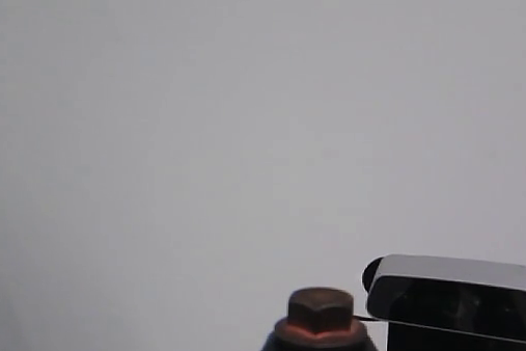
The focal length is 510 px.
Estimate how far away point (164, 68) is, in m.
0.65
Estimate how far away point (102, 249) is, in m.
0.71
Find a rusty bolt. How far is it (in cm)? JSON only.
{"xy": [319, 313], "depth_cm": 10.6}
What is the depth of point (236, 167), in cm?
65.2
